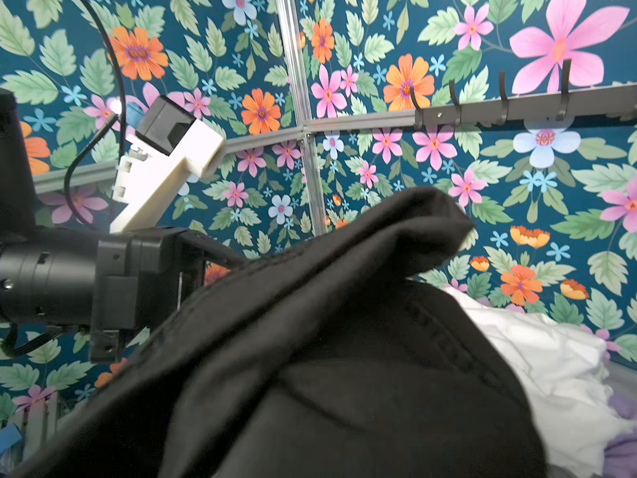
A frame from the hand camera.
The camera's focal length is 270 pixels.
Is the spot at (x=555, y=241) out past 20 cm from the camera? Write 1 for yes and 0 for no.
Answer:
1
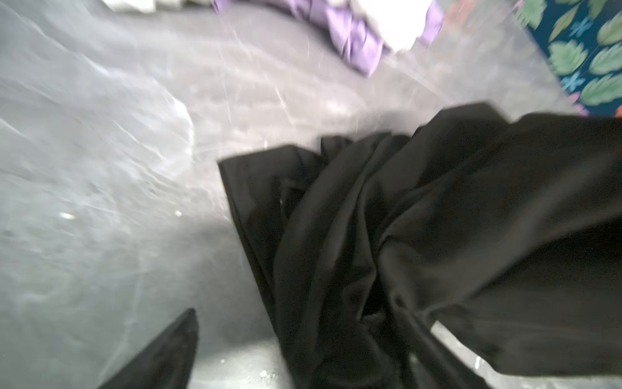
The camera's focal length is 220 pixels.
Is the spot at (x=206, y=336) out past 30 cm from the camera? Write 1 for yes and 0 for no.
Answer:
0
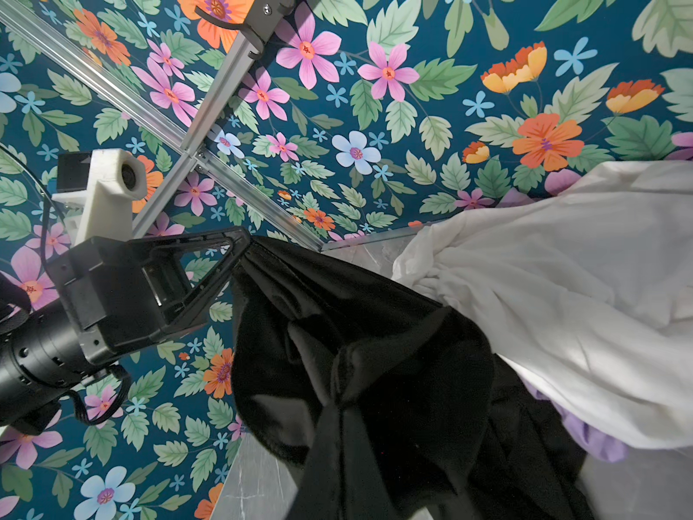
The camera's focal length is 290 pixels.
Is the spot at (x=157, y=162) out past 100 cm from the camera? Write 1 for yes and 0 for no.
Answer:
0
